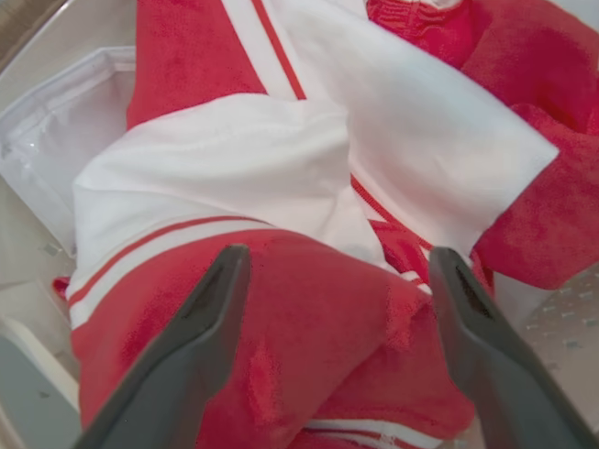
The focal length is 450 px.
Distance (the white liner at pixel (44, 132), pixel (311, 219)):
10cm
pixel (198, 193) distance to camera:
16cm
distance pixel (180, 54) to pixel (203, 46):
1cm
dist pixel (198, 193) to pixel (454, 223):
11cm
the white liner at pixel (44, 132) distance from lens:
17cm
